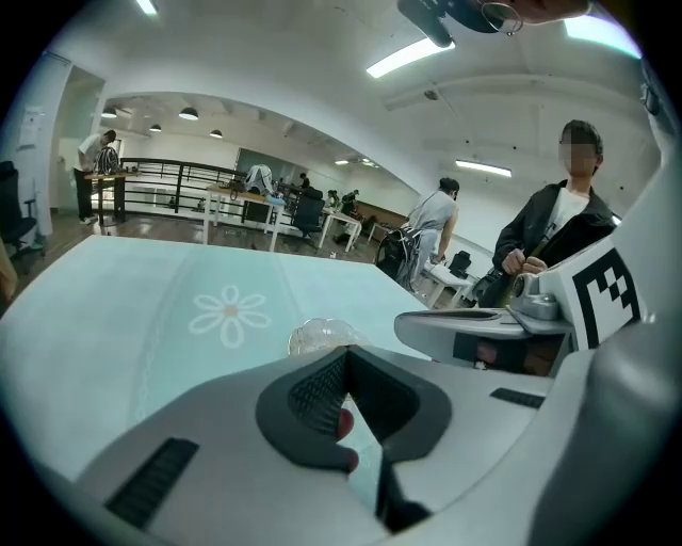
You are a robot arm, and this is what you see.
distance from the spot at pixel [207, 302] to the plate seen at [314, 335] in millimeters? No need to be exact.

215

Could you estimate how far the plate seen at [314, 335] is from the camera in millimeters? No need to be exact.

274

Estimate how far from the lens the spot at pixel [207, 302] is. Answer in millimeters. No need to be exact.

250

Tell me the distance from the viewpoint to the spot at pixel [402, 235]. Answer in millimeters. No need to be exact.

1115

